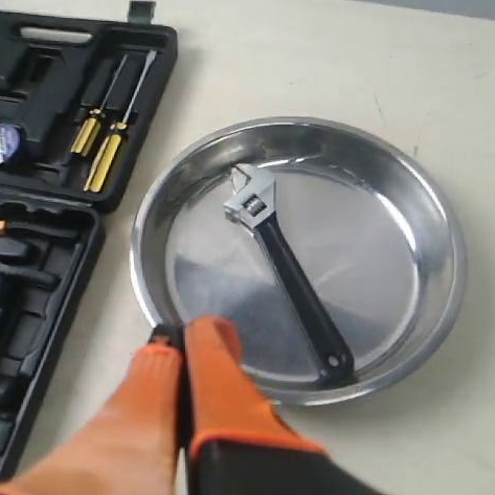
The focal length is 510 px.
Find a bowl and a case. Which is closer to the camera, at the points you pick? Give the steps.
Bowl: at (439, 307), depth ≈ 35.0 cm
Case: at (64, 296), depth ≈ 39.4 cm
Depths: 35.0 < 39.4
Answer: bowl
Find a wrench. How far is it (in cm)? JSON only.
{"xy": [289, 270], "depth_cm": 39.6}
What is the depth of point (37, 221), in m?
0.45
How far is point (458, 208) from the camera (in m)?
0.41
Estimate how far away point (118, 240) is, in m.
0.44
